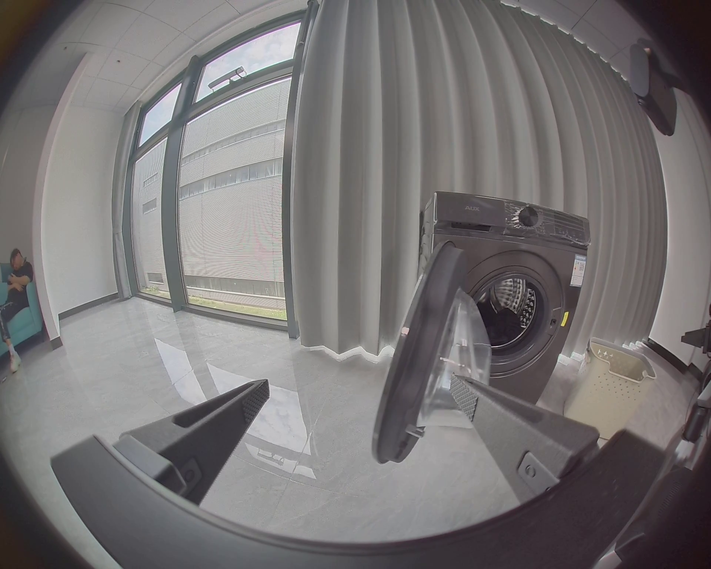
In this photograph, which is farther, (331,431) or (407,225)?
(407,225)

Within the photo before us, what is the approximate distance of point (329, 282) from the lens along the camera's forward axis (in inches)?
40.62

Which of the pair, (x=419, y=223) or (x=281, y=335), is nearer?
(x=419, y=223)

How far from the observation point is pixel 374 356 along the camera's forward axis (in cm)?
112.5

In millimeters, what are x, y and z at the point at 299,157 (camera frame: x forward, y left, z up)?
(876, 285, 662)

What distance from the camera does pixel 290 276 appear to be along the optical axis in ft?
3.80

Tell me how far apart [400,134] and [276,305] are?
1.43 meters

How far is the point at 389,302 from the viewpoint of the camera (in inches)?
40.84

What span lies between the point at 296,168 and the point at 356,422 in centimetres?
121.7

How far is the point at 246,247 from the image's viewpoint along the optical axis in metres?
1.38

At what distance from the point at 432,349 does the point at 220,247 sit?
1.79m

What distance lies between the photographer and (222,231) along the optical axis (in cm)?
139.1

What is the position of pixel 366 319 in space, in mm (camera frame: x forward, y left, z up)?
(1080, -70, -198)

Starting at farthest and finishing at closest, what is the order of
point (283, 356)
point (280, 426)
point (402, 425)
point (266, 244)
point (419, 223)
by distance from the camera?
point (266, 244), point (283, 356), point (419, 223), point (280, 426), point (402, 425)

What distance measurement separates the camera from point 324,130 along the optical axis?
0.84 metres

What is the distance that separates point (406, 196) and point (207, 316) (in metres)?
1.91

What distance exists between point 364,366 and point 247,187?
1480 millimetres

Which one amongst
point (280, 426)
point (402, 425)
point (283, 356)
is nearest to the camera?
point (402, 425)

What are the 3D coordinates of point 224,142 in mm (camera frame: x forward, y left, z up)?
(1191, 1085, 1189)

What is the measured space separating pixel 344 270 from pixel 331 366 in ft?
1.77

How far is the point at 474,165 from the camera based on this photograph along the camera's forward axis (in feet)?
2.63

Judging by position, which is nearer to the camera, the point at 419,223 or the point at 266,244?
the point at 419,223

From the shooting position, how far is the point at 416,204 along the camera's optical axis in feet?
2.82
